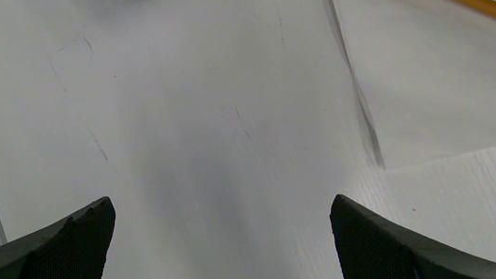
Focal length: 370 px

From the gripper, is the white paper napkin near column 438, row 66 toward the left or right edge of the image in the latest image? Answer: Right
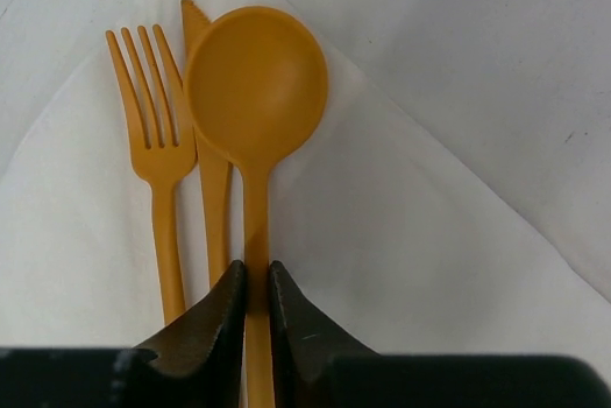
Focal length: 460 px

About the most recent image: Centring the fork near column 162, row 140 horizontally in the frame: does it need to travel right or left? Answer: Right
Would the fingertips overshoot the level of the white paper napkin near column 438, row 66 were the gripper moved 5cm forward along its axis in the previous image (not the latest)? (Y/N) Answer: N
